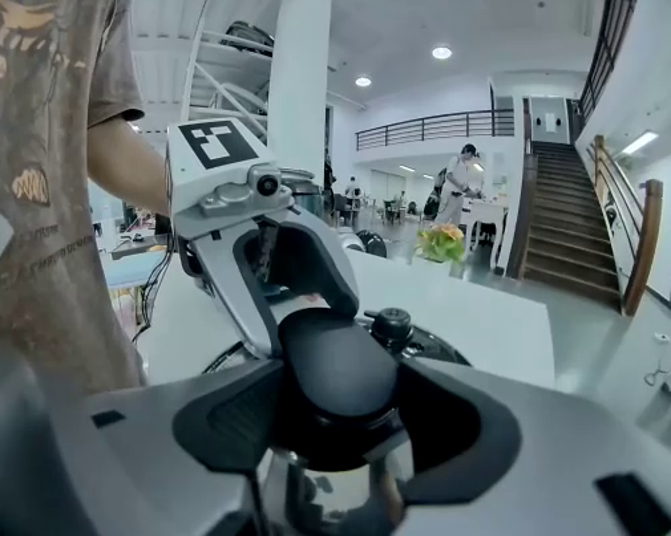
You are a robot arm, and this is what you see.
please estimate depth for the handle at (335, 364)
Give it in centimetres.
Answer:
9.9 cm
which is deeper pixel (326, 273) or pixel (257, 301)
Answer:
pixel (326, 273)
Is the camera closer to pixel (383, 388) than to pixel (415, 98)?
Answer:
yes
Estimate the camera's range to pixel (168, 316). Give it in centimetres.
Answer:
29.8 cm
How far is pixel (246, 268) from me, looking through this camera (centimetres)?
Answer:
12.7 cm
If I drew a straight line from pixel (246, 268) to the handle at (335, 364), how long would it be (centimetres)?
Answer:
8.2 cm
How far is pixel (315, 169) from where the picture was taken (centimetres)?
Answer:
100.7 cm
